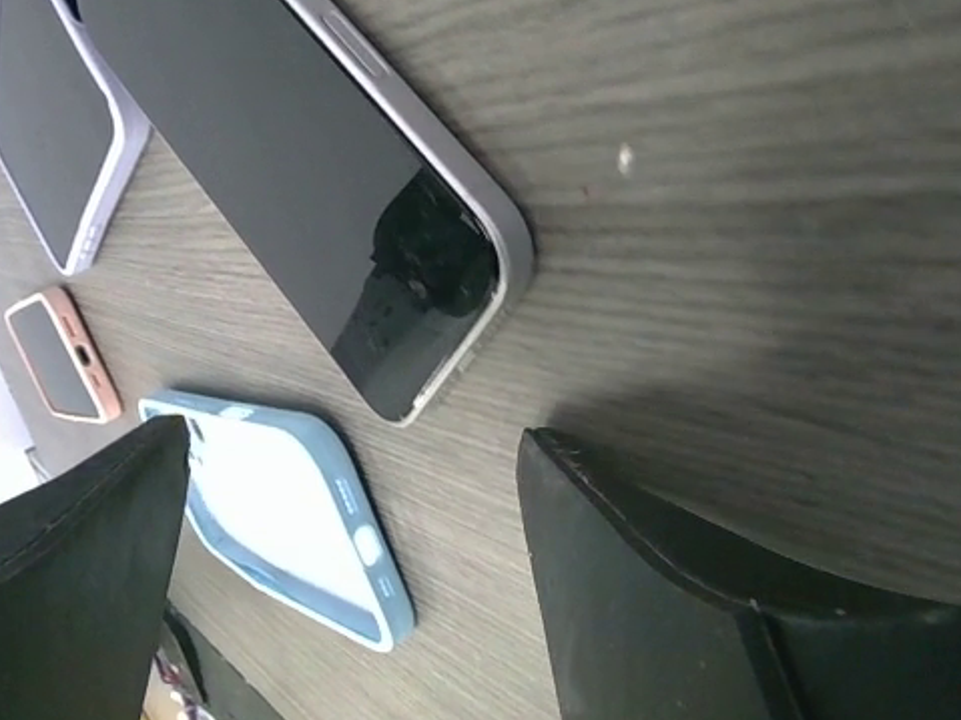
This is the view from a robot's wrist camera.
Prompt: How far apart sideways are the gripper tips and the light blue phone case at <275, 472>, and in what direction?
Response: left by 2.7cm

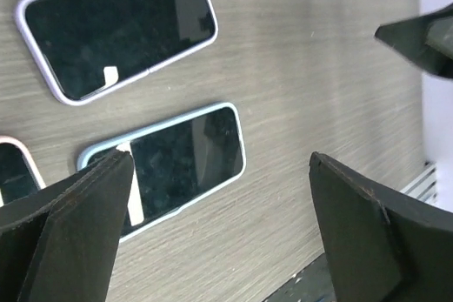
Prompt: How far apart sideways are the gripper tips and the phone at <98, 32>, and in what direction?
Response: left by 8.6cm

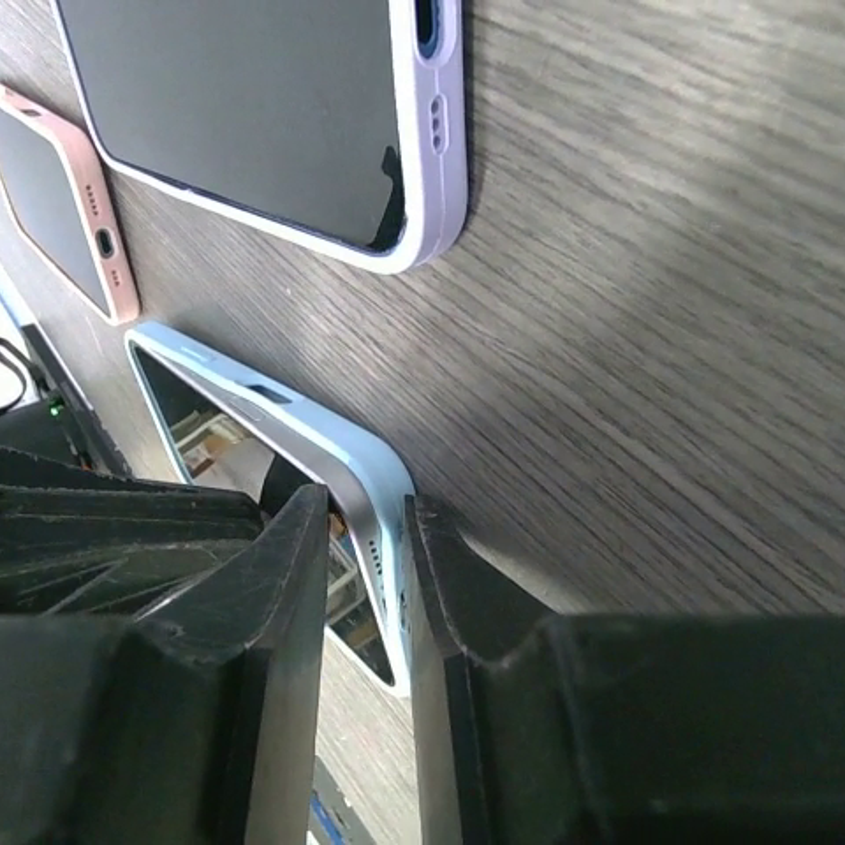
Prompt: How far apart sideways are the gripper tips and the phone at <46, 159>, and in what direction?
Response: left by 12.0cm

